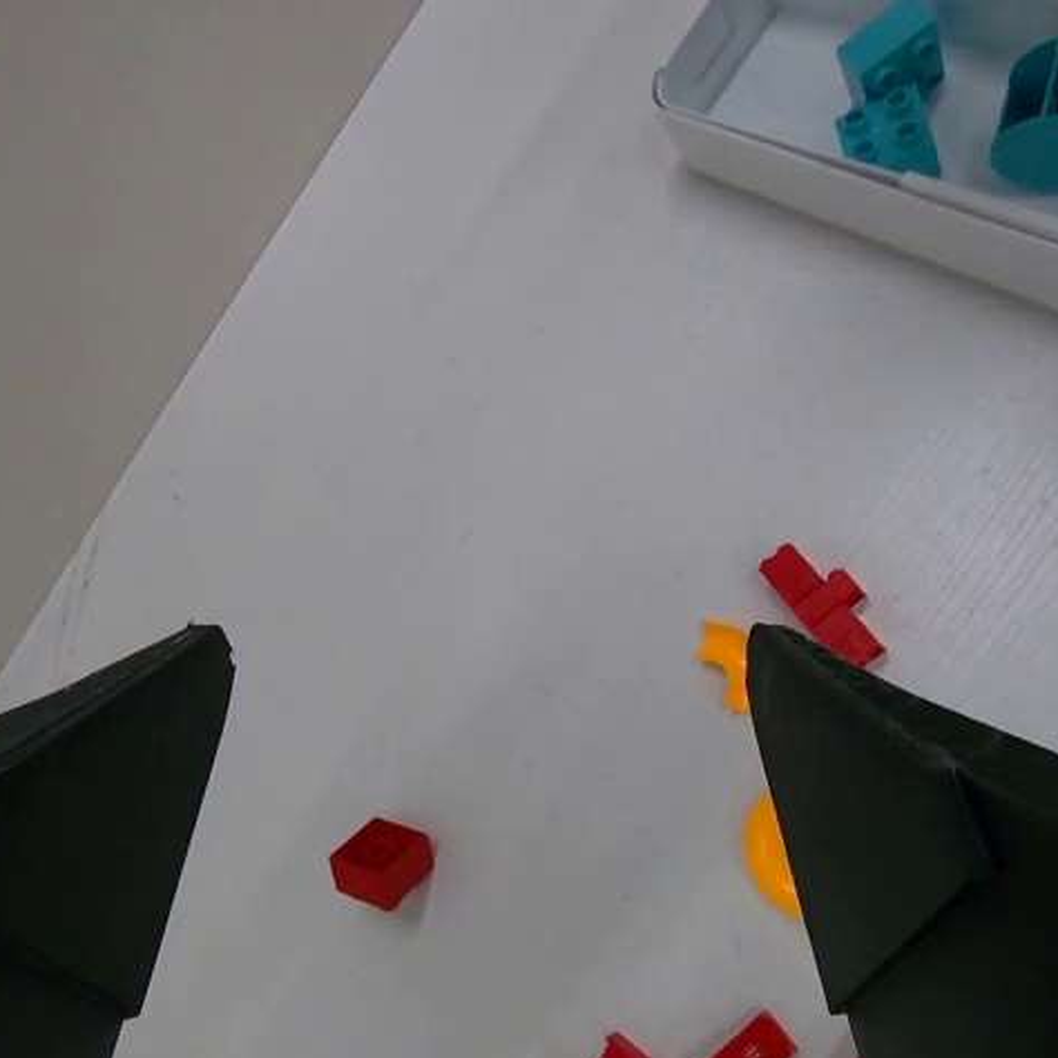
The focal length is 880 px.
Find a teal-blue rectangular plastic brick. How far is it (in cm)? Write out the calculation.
Pixel: (893, 54)
Opposite edges: (838, 55), (940, 48)
Size in pixels = √((940 − 838)² + (55 − 48)²) = 102 px
True size ≈ 3.8 cm
Distance = focal length × true size ÷ size in pixels = 880 × 3.8 ÷ 102 = 32.8 cm
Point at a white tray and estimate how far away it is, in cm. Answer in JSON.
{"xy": [748, 94], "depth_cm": 39.8}
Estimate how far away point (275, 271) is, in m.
0.556
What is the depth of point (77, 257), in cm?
49.2
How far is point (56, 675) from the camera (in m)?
0.571
